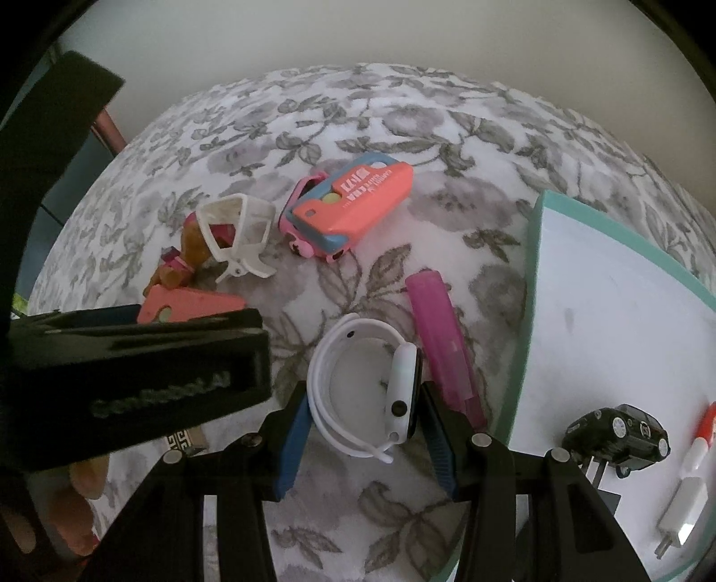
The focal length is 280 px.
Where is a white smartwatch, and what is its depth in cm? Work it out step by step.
Pixel: (351, 328)
Edges: (350, 455), (376, 319)
Size in the image = √((376 − 350)² + (455 − 319)²) = 138 px
True size ≈ 6.0 cm
Depth = focal length × true size / size in the image = 280 × 6.0 / 138 = 12.2 cm
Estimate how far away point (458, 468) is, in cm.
6.5
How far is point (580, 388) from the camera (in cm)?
11.1
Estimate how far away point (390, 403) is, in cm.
9.4
